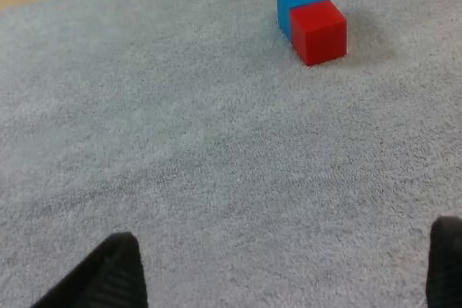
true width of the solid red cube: 52 millimetres
